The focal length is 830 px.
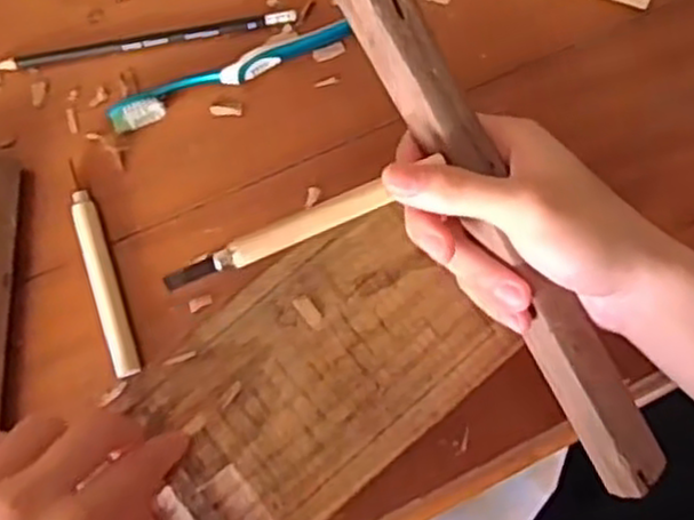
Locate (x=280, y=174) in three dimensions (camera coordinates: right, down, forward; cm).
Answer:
(-3.7, -5.1, 50.0)

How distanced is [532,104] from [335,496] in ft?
0.801

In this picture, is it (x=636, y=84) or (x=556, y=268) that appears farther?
(x=636, y=84)

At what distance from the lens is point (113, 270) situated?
494 millimetres

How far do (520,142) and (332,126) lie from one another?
156mm

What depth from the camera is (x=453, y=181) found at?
34.7 cm

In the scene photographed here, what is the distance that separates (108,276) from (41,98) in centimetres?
11.9

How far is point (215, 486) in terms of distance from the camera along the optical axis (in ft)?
1.397

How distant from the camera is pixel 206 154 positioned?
0.506 meters

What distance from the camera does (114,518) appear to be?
1.209 ft

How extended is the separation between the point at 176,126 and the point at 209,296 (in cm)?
10.5

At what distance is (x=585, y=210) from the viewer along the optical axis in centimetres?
34.7

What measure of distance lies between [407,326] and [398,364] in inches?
0.77

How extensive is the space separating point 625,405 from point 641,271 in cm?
7.2

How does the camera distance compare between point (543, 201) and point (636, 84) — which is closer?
point (543, 201)

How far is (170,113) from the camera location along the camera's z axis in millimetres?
510

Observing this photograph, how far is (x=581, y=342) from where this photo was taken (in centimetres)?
37.9

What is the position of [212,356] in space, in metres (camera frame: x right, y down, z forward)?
(-0.064, 0.046, 0.438)

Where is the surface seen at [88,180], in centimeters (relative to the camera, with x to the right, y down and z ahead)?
(-14.5, -4.8, 50.7)

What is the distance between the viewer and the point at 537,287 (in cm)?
37.2
